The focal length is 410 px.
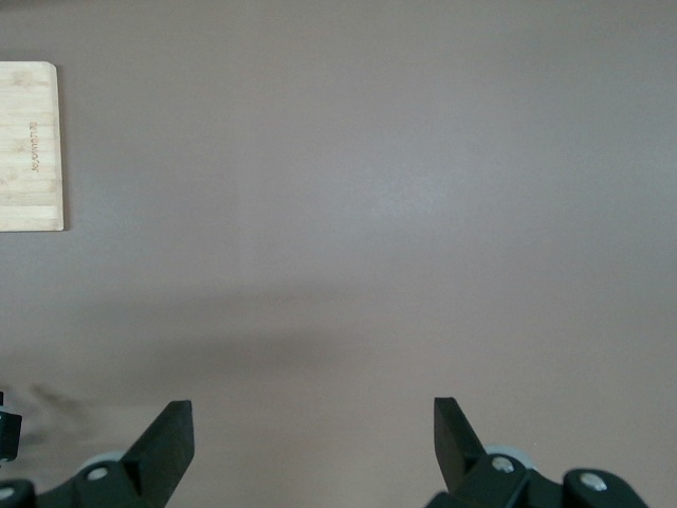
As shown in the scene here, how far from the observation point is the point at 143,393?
619mm

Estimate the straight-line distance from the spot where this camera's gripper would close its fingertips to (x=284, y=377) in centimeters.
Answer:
47.6

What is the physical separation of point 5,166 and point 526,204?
2.478 ft

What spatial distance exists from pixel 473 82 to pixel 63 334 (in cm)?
71.7

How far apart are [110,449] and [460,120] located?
0.725m

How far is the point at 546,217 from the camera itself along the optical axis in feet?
1.979

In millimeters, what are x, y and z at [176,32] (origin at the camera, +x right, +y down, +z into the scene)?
(-240, -325, 589)

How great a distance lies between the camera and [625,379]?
2.021 feet

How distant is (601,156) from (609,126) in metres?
0.044

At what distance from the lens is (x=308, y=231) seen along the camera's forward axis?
605mm

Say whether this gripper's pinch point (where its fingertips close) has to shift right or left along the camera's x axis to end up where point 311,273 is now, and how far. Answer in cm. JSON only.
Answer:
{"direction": "left", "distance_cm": 3.3}

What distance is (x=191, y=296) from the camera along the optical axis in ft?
2.002

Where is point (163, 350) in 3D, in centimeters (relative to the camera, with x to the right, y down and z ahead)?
(-26.8, 14.4, 61.5)

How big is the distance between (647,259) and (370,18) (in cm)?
54.3

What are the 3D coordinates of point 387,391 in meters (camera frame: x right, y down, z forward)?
(0.070, 0.205, 0.618)

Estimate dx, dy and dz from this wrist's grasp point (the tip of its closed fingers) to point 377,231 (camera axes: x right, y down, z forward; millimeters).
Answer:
(64, -96, 441)

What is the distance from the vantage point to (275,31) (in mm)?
589

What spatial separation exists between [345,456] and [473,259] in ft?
1.170

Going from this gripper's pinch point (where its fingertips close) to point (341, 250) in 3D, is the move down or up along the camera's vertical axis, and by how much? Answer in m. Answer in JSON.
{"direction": "up", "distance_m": 0.068}

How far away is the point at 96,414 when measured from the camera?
62.0 cm

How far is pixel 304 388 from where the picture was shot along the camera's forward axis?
0.618m

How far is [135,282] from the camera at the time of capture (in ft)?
1.999
